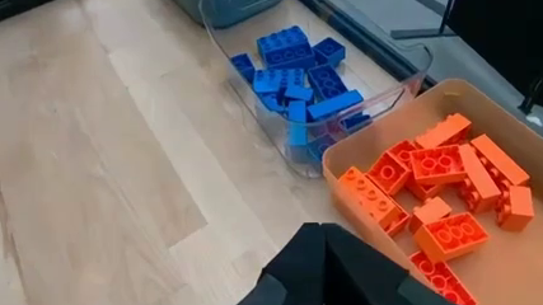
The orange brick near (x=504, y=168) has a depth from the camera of 40.5cm.
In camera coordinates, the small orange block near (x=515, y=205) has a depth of 38.4cm.
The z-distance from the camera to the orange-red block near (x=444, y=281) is 35.9cm.
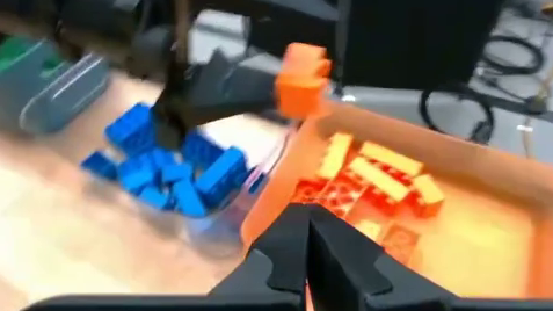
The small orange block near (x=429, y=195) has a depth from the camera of 37.1cm.
